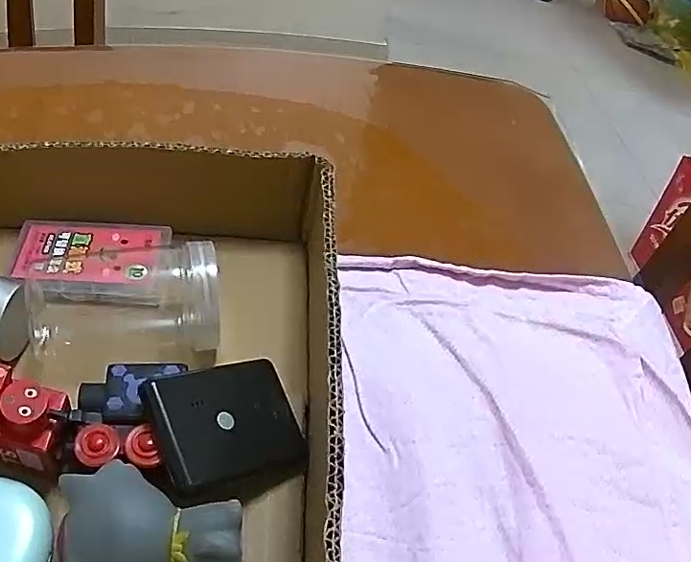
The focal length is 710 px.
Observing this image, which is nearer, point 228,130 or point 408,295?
point 408,295

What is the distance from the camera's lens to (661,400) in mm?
404

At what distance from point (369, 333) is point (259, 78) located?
0.284 metres

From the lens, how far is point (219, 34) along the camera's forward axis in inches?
84.03

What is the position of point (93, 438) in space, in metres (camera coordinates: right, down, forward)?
(-0.103, 0.063, 0.274)

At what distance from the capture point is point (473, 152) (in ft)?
1.837

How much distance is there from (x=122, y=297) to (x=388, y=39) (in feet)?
7.333

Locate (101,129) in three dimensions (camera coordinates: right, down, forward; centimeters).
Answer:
(-17.5, -11.7, 50.2)

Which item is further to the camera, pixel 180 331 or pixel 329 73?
pixel 329 73

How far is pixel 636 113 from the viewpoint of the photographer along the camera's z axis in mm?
2439

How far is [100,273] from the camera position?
36.8 centimetres

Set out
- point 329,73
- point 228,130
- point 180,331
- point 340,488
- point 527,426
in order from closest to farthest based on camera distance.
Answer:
point 340,488 < point 180,331 < point 527,426 < point 228,130 < point 329,73

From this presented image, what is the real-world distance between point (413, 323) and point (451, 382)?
4.3 centimetres

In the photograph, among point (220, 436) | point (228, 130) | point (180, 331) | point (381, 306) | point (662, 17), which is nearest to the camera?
point (220, 436)

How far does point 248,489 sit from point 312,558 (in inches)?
2.18

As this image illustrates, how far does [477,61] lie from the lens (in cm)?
241.1

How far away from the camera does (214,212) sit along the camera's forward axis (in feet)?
1.336

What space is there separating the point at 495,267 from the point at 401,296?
0.080 metres

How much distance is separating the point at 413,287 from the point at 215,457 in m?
0.192

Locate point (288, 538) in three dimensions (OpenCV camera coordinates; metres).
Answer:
(-0.023, 0.109, 0.291)

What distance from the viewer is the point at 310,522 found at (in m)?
0.279

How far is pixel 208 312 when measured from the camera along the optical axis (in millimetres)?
324

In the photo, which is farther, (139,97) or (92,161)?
(139,97)
